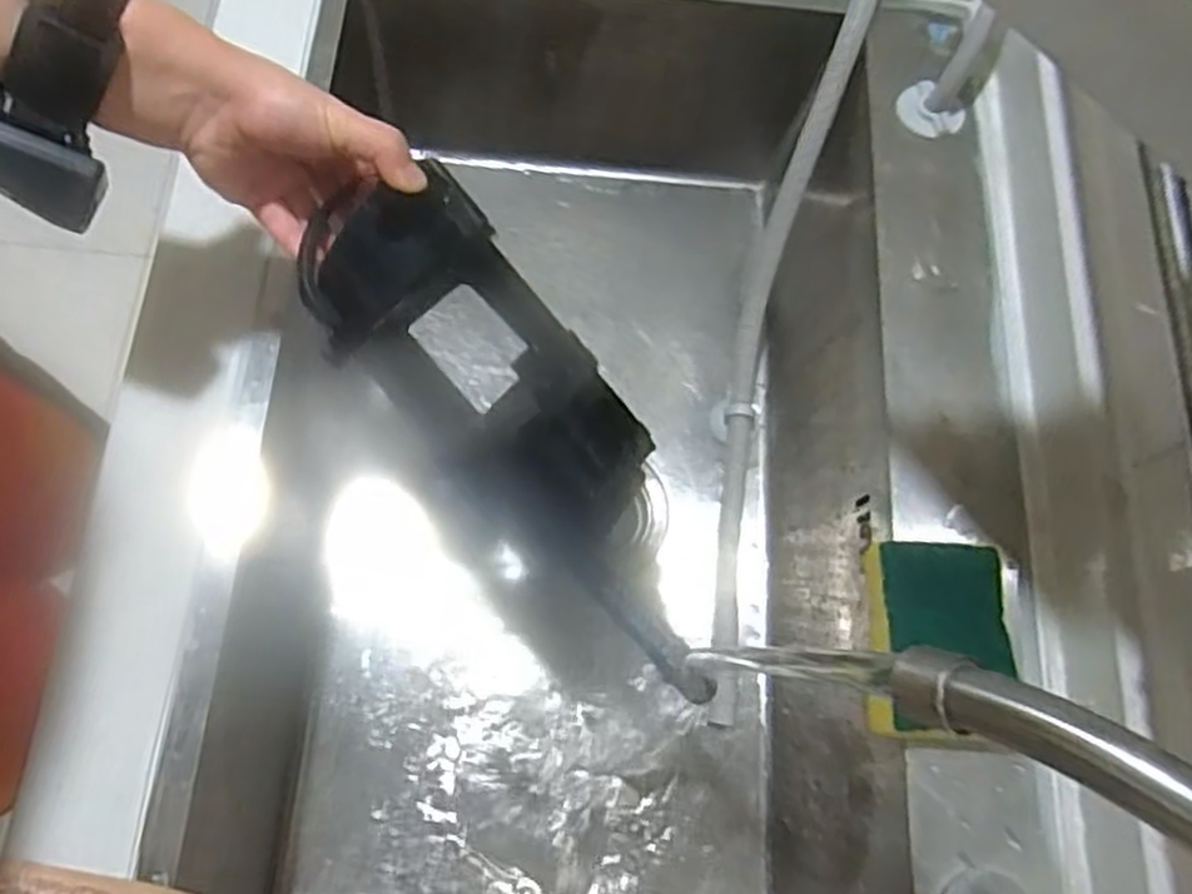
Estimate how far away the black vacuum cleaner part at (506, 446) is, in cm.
48.1
